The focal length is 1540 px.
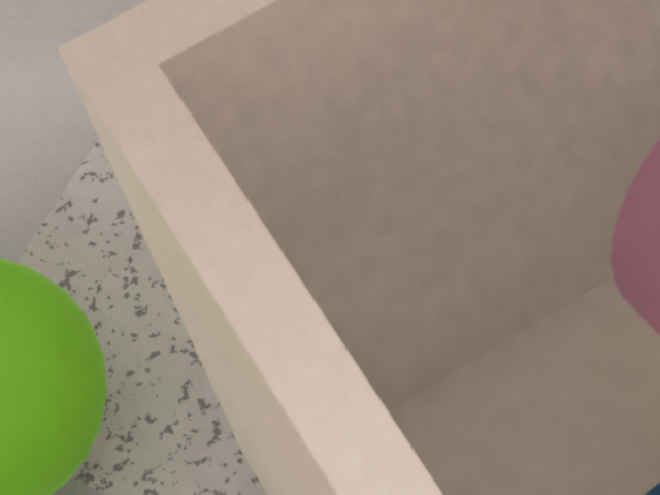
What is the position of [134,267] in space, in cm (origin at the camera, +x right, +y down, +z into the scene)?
(-6.4, 0.7, 51.1)

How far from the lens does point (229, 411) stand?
1.361 ft

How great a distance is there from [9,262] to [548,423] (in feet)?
0.552

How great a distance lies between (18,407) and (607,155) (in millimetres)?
174

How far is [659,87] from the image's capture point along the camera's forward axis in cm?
39.7

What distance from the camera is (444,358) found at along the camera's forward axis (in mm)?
465

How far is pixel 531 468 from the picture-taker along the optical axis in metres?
0.462

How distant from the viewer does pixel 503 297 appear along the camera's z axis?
452 mm

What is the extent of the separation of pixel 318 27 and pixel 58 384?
0.571 feet

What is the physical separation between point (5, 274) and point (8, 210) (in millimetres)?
87

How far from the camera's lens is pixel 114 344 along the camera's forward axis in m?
0.498

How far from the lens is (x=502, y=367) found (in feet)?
1.567

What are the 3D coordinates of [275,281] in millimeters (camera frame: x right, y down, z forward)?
(-9, 6, 256)

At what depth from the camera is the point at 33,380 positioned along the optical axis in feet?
1.400

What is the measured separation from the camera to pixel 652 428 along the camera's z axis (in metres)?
0.463

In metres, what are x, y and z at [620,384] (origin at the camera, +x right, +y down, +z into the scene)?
(0.089, 0.042, 0.471)
